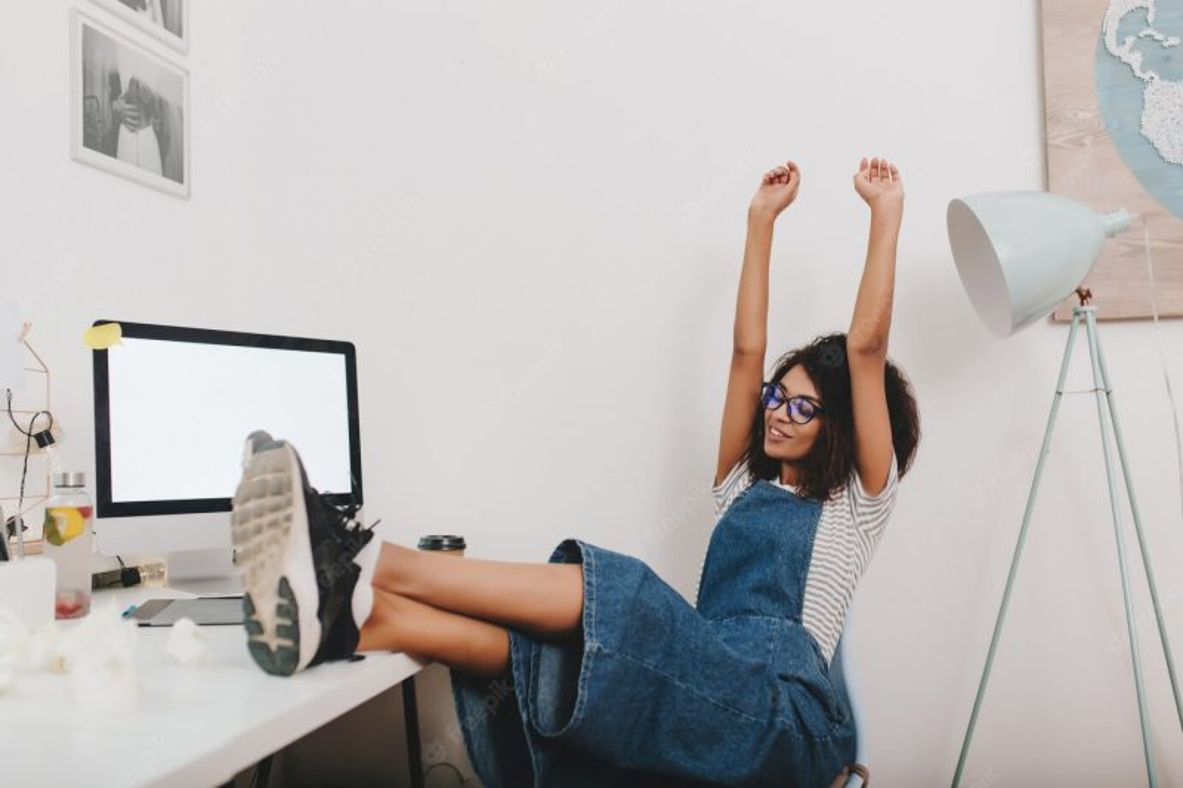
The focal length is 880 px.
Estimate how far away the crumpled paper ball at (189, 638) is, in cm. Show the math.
Endpoints: (186, 617), (186, 665)
Actual size ≈ 4.8 cm
Size in pixels = 665 - 617 = 48 px
Distance = focal length · actual size / size in pixels = 880 · 4.8 / 48 = 88.0 cm
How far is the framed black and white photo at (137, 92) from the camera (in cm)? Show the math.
Endpoints: (72, 11), (187, 197)
Actual size ≈ 46.4 cm
Size in pixels = √((187 - 72)² + (197 - 11)²) = 219 px
Distance = focal length · actual size / size in pixels = 880 · 46.4 / 219 = 186.4 cm
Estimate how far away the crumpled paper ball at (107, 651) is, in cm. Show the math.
Endpoints: (103, 605), (103, 710)
Actual size ≈ 9.3 cm
Size in pixels = 710 - 605 = 105 px
Distance = focal length · actual size / size in pixels = 880 · 9.3 / 105 = 77.9 cm
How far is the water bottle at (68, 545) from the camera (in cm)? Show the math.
Endpoints: (68, 471), (68, 619)
Actual size ≈ 20.8 cm
Size in pixels = 619 - 471 = 148 px
Distance = focal length · actual size / size in pixels = 880 · 20.8 / 148 = 123.7 cm
